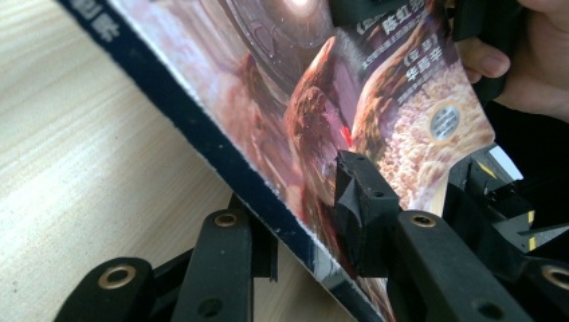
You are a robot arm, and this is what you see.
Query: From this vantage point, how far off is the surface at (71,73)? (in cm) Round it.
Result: About 17 centimetres.
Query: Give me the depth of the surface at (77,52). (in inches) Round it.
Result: About 7 inches.
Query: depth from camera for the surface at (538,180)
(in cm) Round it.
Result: About 118 centimetres.
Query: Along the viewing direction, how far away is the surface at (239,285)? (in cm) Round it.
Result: About 5 centimetres.
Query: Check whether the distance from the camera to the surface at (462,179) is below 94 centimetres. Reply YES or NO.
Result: NO.
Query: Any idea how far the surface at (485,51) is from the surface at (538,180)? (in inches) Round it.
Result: About 54 inches.
